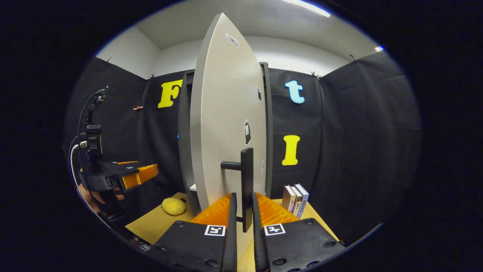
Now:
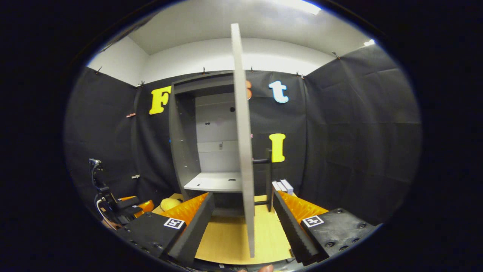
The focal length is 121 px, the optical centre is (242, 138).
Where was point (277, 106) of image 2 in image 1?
[293, 106]
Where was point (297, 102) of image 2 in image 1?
[313, 103]
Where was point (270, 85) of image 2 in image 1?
[286, 84]
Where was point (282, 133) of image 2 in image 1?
[297, 134]
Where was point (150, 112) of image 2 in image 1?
[158, 106]
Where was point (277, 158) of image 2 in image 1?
[290, 160]
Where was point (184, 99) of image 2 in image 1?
hidden
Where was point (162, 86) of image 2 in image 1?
[172, 79]
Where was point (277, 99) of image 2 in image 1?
[293, 99]
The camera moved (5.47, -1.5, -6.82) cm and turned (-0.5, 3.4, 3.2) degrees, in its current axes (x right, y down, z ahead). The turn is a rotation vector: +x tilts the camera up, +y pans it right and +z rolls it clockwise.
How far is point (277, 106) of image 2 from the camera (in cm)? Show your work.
Match in image 1: (293, 106)
Lens distortion: too large to triangulate
Estimated depth ≈ 120.1 cm
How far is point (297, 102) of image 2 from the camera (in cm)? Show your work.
Match in image 1: (313, 103)
Lens distortion: too large to triangulate
Estimated depth ≈ 121.1 cm
